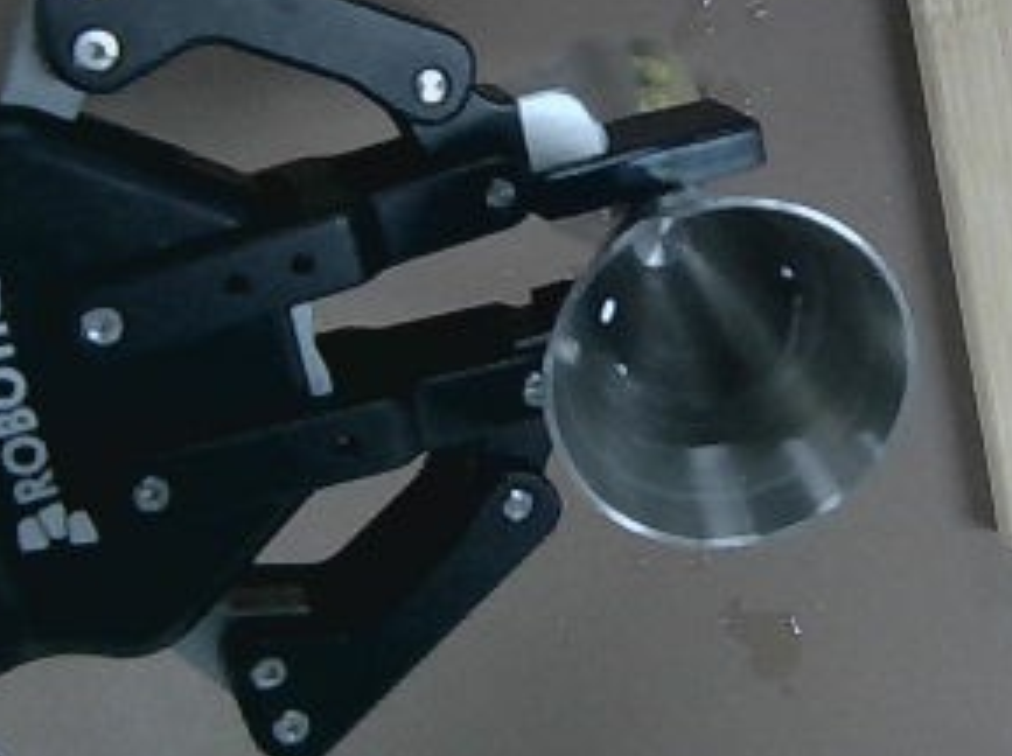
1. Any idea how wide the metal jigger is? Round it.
5 cm.
